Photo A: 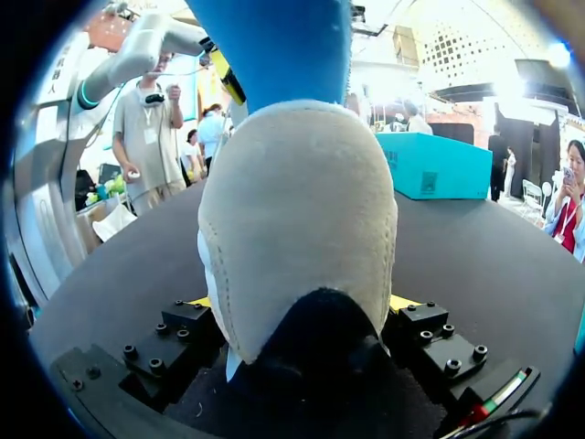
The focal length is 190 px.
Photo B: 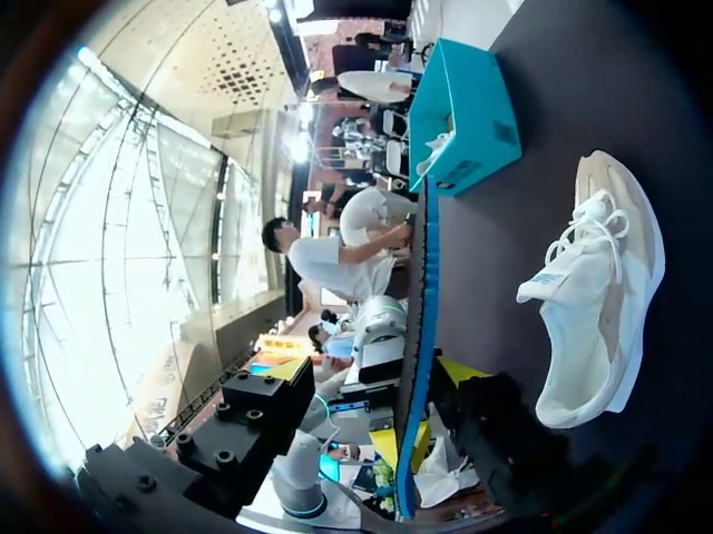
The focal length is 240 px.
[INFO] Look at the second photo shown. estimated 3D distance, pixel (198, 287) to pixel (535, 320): 584.9 cm
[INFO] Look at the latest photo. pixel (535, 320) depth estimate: 31.0 cm
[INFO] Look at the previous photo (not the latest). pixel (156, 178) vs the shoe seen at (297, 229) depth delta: 78.0 cm
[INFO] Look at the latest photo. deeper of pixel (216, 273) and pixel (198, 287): pixel (216, 273)
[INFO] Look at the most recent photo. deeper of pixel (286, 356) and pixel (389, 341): pixel (286, 356)
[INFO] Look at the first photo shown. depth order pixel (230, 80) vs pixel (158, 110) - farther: pixel (158, 110)
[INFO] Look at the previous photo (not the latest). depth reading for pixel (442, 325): 6.0 cm
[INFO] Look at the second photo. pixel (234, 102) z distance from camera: 409.2 cm
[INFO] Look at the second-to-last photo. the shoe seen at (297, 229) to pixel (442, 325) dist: 7.7 cm
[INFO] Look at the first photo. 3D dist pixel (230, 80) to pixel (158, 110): 123.5 cm
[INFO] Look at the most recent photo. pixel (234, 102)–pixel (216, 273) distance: 459.7 cm
